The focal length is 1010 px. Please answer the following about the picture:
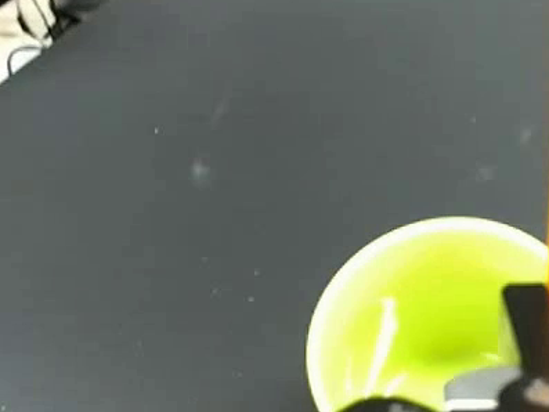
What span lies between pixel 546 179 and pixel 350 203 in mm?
86

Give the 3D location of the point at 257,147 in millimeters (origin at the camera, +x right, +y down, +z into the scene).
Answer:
(-7, -27, 472)

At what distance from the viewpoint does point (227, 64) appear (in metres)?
0.504

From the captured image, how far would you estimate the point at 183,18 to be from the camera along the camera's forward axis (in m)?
0.526

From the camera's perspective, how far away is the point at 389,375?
13.49 inches

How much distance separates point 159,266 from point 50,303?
4.9 cm

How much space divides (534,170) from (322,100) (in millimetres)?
106

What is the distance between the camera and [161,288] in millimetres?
441

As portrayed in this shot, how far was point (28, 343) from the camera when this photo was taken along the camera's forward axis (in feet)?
1.444

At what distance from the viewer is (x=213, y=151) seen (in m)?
0.476

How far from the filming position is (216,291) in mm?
435

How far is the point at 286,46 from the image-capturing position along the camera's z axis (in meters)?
0.502

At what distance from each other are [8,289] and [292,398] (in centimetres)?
14.0

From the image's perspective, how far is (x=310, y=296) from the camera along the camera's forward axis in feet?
1.391

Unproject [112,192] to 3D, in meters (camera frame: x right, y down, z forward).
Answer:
(-0.072, -0.006, 0.474)

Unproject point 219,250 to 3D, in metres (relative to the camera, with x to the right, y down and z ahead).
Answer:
(-0.023, 0.020, 0.445)
